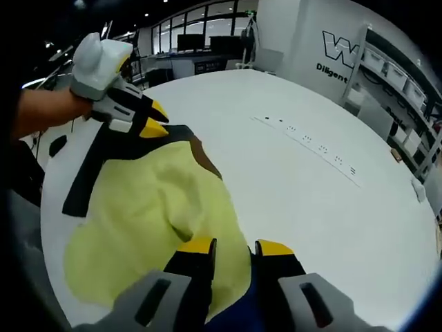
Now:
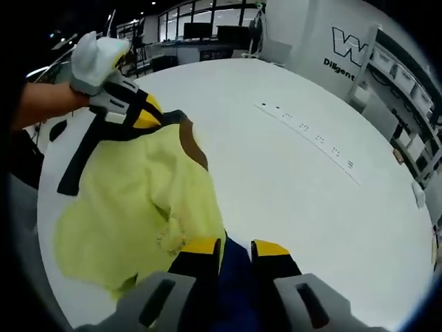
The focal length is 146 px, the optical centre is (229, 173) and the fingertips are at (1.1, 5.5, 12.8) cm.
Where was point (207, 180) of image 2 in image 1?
[224, 199]
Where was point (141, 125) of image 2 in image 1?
[148, 134]
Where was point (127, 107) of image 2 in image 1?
[133, 114]
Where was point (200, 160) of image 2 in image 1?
[216, 172]
